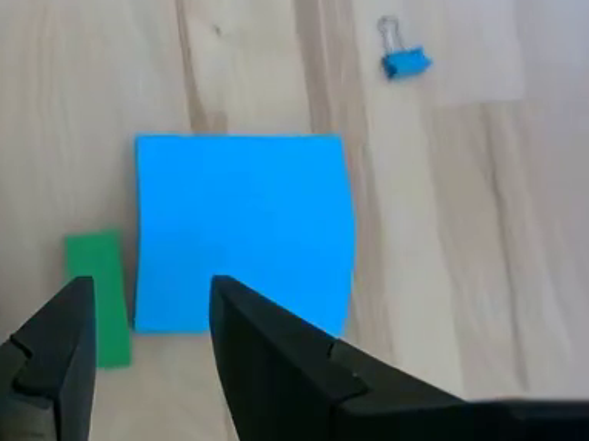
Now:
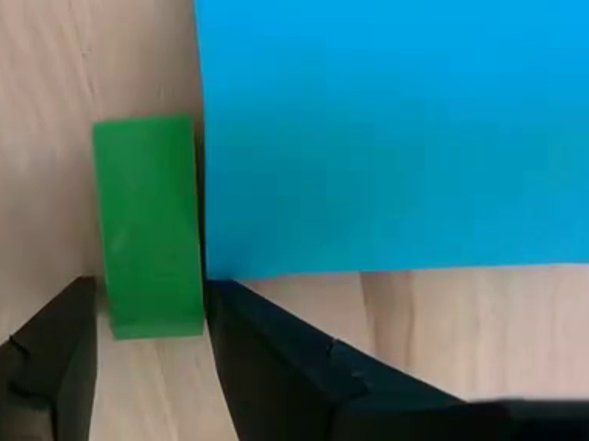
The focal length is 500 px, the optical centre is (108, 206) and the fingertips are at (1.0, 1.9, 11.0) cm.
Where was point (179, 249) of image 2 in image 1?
[114, 314]
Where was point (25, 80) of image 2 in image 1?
[39, 202]
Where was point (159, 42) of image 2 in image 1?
[114, 196]
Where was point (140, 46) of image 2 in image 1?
[103, 196]
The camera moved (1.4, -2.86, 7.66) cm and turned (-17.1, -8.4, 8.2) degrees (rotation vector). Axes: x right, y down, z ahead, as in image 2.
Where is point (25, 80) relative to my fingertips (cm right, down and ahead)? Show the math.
In image 1: (39, 202)
Lens distortion: small
With the camera's turn undone = (39, 202) rotated by (17.1, 8.4, -8.2) degrees = (101, 54)
Shift in x = 101 - 25 = 76 px
Pixels from centre = 101 - 108 = -7 px
Depth = (focal length · move right - pixels from centre · move ahead) / shift = (500 · 1.4 - (-7) · 7.66) / 76 = (700 - (-53.62)) / 76 = 753.62 / 76 = 9.9 cm
Right of the camera = (x - centre x) · depth / focal length = (25 - 108) · 9.9 / 500 = -1.6 cm
Down from the camera = (y - centre y) · depth / focal length = (80 - 206) · 9.9 / 500 = -2.5 cm
Offset = (right, down, depth) - fingertips = (-1.6, -2.5, 9.9) - (1.0, 1.9, 11.0) = (-2.6, -4.4, -1.1) cm
Would the fingertips close on that exact spot? no
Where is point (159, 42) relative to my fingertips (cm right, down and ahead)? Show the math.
In image 1: (114, 196)
Lens distortion: small, but the parallax is too slight for a reliable depth
Depth by eye ≈ 9.4 cm
Right of the camera = (x - centre x) · depth / focal length = (159 - 108) · 9.4 / 500 = 1.0 cm
Down from the camera = (y - centre y) · depth / focal length = (42 - 206) · 9.4 / 500 = -3.1 cm
Offset = (right, down, depth) - fingertips = (1.0, -3.1, 9.4) - (1.0, 1.9, 11.0) = (0.0, -5.0, -1.6) cm
Would the fingertips close on that exact spot? no
